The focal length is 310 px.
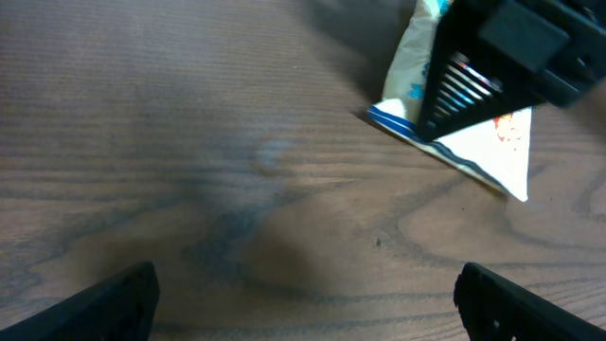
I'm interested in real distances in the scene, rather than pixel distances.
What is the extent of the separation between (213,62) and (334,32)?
0.111 metres

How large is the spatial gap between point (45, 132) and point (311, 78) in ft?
0.551

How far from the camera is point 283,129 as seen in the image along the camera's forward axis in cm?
20.7

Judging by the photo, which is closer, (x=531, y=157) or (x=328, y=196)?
(x=328, y=196)

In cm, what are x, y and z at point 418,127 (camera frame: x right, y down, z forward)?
(7.6, -2.9, 20.5)

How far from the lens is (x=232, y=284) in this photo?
0.159 meters

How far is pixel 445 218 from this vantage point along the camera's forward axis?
0.215 meters

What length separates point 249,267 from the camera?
0.165 metres

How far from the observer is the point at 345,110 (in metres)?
0.230

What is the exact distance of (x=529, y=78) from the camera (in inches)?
4.81

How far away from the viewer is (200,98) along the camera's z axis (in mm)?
198

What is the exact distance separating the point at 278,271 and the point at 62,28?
7.90 inches

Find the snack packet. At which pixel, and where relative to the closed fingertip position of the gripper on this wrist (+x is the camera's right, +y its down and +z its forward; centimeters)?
(483,142), offset (13.4, -5.5, 13.2)

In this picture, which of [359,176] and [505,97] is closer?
[505,97]

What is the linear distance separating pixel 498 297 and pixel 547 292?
7.62 inches

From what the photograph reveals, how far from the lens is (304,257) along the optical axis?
175mm

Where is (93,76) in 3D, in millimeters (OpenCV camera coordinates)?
(-128, -57, 184)
